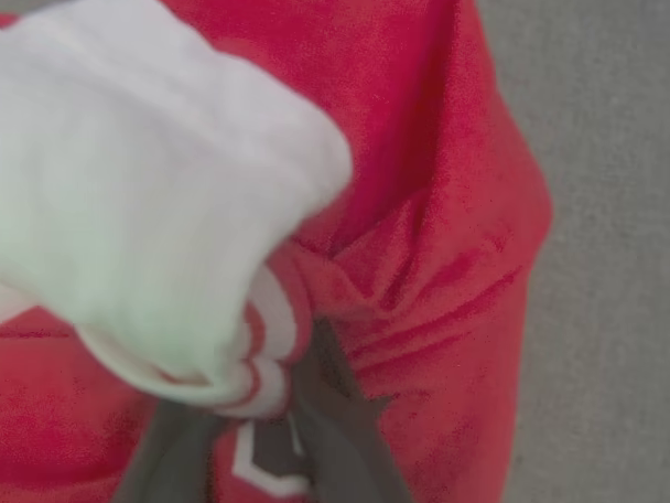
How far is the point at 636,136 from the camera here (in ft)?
0.582

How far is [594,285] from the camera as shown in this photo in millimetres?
163

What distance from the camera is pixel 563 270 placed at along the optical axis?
0.161 meters

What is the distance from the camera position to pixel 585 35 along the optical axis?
180 millimetres

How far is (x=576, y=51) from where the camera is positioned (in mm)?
178

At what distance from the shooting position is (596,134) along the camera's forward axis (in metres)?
0.173

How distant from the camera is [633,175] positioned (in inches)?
6.85

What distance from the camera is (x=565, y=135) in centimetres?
17.0

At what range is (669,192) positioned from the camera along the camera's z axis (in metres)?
0.177
